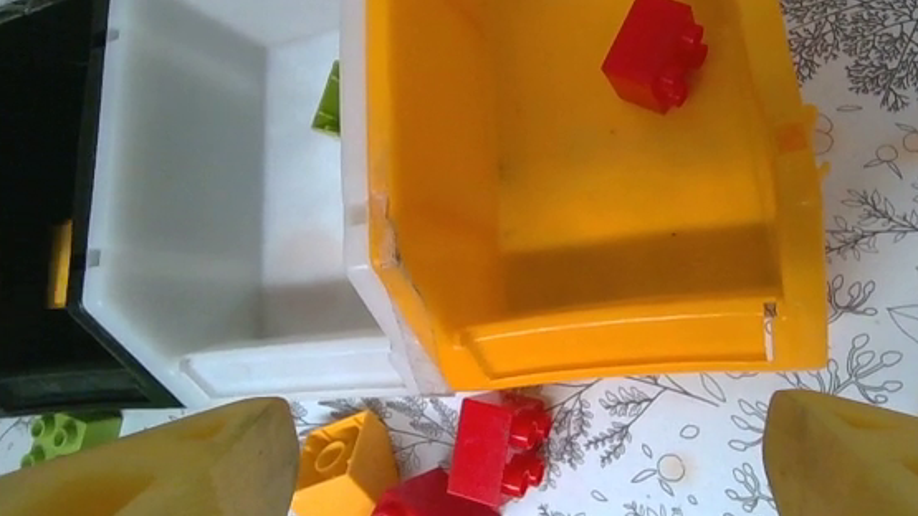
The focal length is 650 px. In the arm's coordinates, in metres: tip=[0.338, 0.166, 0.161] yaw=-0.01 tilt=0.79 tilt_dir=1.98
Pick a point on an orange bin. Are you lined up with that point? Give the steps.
Orange bin: at (617, 344)
Spot straight below the gripper: (684, 381)
Error right in the picture ≈ -0.012 m
Error up in the picture ≈ 0.013 m
Picture right, in the arm's axes = (cos(yaw), sin(yaw)) = (cos(-0.01), sin(-0.01)) = (1.000, -0.010)
Picture up, in the arm's axes = (-sin(yaw), cos(yaw)) = (0.010, 1.000)
Move = error right * picture right + error up * picture up = -0.012 * (1.000, -0.010) + 0.013 * (0.010, 1.000) = (-0.012, 0.013) m
Goal = tip + move = (0.338, 0.166) + (-0.012, 0.013) = (0.326, 0.179) m
Distance to move = sqrt((-0.012)^2 + 0.013^2) = 0.018 m
Lined up (within 0.02 m)? 0.018 < 0.02, so yes
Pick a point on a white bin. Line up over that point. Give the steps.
White bin: at (220, 212)
Spot straight below the gripper: (684, 381)
Error right in the picture ≈ -0.187 m
Error up in the picture ≈ 0.071 m
Picture right, in the arm's axes = (cos(yaw), sin(yaw)) = (cos(-0.01), sin(-0.01)) = (1.000, -0.010)
Picture up, in the arm's axes = (-sin(yaw), cos(yaw)) = (0.010, 1.000)
Move = error right * picture right + error up * picture up = -0.187 * (1.000, -0.010) + 0.071 * (0.010, 1.000) = (-0.186, 0.073) m
Goal = tip + move = (0.338, 0.166) + (-0.186, 0.073) = (0.152, 0.239) m
Distance to move = sqrt((-0.186)^2 + 0.073^2) = 0.200 m
Lined up already (within 0.02 m)? 0.200 >= 0.02, so no
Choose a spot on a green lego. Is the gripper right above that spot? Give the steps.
Green lego: at (63, 430)
Spot straight below the gripper: (684, 381)
Error right in the picture ≈ -0.280 m
Error up in the picture ≈ -0.022 m
Picture right, in the arm's axes = (cos(yaw), sin(yaw)) = (cos(-0.01), sin(-0.01)) = (1.000, -0.010)
Picture up, in the arm's axes = (-sin(yaw), cos(yaw)) = (0.010, 1.000)
Move = error right * picture right + error up * picture up = -0.280 * (1.000, -0.010) + (-0.022) * (0.010, 1.000) = (-0.280, -0.019) m
Goal = tip + move = (0.338, 0.166) + (-0.280, -0.019) = (0.058, 0.147) m
Distance to move = sqrt((-0.280)^2 + (-0.019)^2) = 0.281 m
Lined up (within 0.02 m)? 0.281 >= 0.02, so no
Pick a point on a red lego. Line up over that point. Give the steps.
Red lego: at (655, 52)
Spot straight below the gripper: (684, 381)
Error right in the picture ≈ 0.005 m (measured parallel to the ground, though from here the point appears left of the landing spot)
Error up in the picture ≈ 0.107 m
Picture right, in the arm's axes = (cos(yaw), sin(yaw)) = (cos(-0.01), sin(-0.01)) = (1.000, -0.010)
Picture up, in the arm's axes = (-sin(yaw), cos(yaw)) = (0.010, 1.000)
Move = error right * picture right + error up * picture up = 0.005 * (1.000, -0.010) + 0.107 * (0.010, 1.000) = (0.006, 0.107) m
Goal = tip + move = (0.338, 0.166) + (0.006, 0.107) = (0.344, 0.273) m
Distance to move = sqrt(0.006^2 + 0.107^2) = 0.107 m
Lined up already (within 0.02 m)? 0.107 >= 0.02, so no
